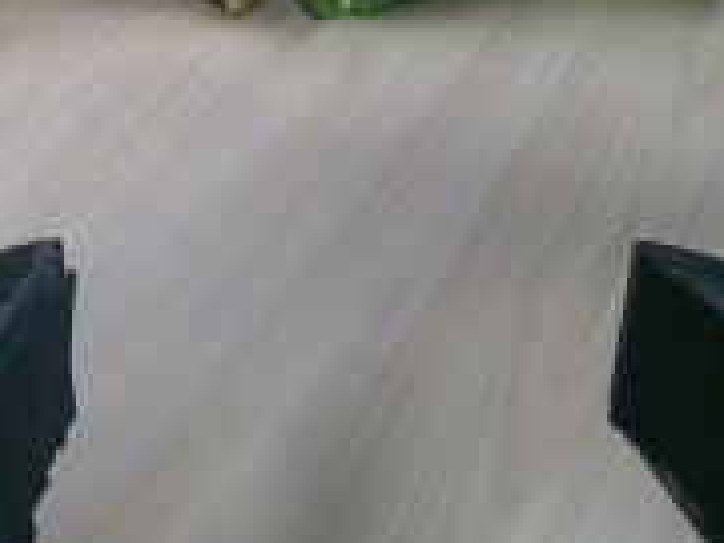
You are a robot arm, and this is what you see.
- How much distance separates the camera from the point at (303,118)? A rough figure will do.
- 10 in
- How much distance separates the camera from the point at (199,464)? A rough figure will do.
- 7 in
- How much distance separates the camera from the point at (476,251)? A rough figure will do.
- 9 in
